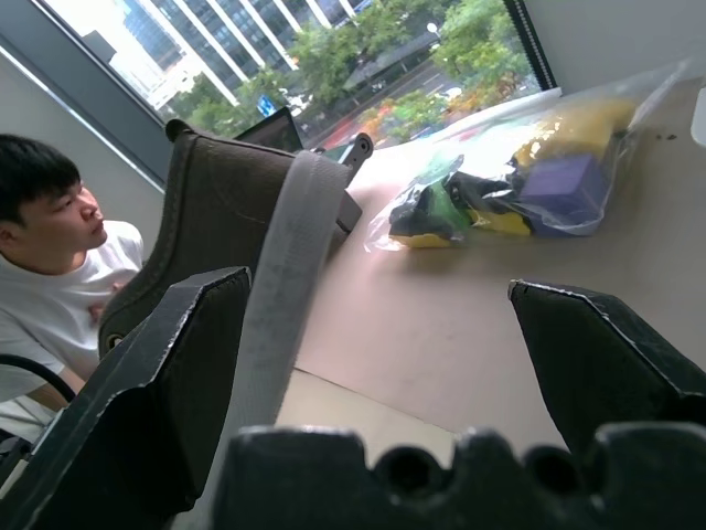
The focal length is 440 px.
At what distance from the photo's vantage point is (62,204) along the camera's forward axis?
842 millimetres

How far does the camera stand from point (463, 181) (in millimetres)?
379

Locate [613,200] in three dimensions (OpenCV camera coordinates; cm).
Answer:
(21.3, -5.5, 34.8)

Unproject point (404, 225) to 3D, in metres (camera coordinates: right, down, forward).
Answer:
(0.057, -0.044, 0.454)

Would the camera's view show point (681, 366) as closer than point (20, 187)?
Yes

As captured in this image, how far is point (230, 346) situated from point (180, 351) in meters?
0.023

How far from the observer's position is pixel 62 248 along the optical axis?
0.876m

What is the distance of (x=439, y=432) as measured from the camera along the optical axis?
1.065 ft

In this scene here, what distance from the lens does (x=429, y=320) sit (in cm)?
40.4

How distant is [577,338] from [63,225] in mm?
993

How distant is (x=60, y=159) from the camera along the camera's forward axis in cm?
83.3

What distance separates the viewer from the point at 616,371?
6.7 cm

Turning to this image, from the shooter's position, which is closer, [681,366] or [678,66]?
[681,366]

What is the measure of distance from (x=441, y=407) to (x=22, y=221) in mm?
868

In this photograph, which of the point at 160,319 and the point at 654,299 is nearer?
the point at 160,319

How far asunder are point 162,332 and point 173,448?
0.66 inches

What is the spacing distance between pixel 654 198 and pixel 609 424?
330 millimetres

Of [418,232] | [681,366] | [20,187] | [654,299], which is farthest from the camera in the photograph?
[20,187]

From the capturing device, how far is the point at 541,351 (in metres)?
0.091

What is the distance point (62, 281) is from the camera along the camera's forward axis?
90.5 cm

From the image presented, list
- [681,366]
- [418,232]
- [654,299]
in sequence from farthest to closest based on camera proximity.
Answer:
[418,232] > [654,299] > [681,366]

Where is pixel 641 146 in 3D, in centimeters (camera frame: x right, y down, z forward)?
(24.6, -10.3, 36.4)

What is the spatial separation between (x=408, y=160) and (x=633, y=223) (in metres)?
0.347
